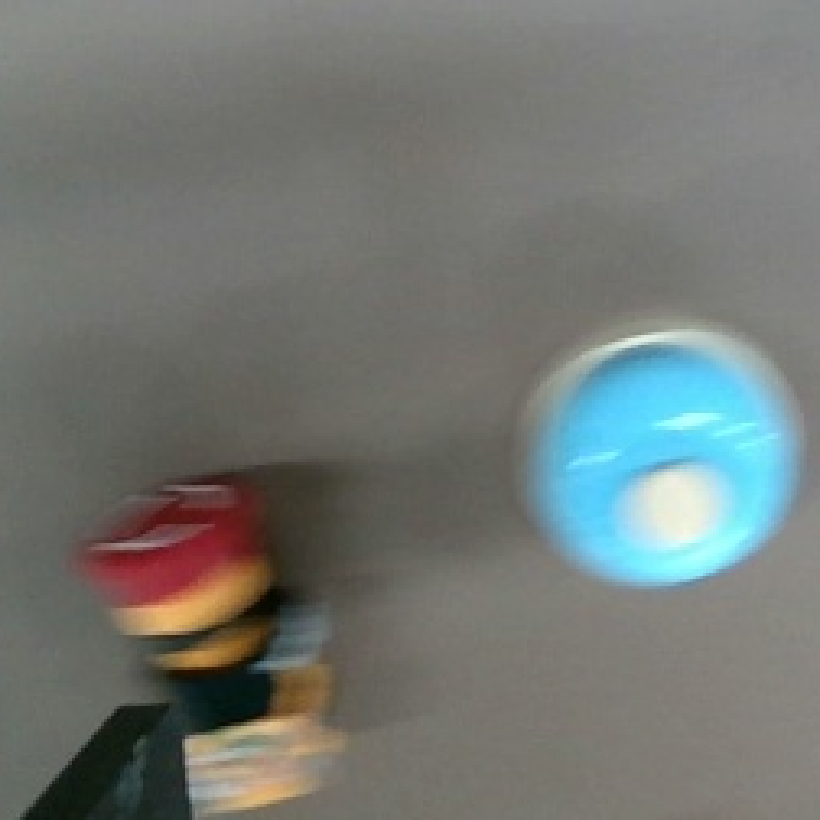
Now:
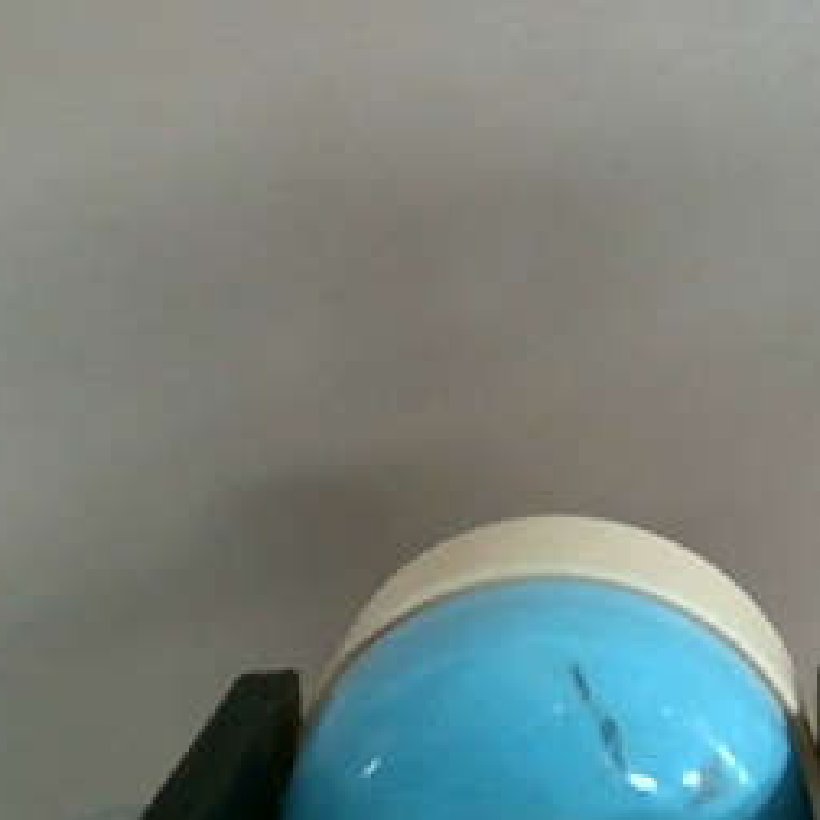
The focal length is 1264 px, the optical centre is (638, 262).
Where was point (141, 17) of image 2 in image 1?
out of view
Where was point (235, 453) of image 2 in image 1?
out of view
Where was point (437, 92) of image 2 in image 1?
out of view
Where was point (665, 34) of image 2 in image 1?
out of view
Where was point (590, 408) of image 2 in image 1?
out of view
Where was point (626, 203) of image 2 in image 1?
out of view
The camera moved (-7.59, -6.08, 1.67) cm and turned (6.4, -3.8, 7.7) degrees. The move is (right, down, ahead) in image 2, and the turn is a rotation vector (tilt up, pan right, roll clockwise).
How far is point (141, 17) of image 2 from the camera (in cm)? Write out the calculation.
In image 1: out of view, so can't triangulate
Depth by eye ≈ 26.4 cm
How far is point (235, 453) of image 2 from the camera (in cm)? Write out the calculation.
In image 1: out of view, so can't triangulate
Depth by eye ≈ 27.7 cm
